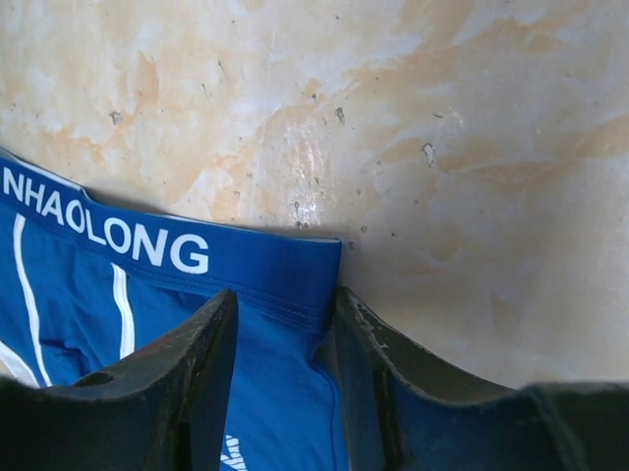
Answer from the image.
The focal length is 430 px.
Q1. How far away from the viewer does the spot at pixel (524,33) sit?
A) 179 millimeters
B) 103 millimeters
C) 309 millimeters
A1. B

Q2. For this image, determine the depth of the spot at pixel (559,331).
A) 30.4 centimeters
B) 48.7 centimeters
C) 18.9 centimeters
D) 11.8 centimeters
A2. D

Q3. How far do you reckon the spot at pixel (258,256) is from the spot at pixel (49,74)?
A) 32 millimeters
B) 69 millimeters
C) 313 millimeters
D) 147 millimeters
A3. D

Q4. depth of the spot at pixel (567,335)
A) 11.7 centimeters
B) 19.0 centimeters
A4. A

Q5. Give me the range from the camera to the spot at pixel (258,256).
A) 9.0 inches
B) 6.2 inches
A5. B

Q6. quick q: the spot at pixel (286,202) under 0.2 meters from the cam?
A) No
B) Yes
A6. B

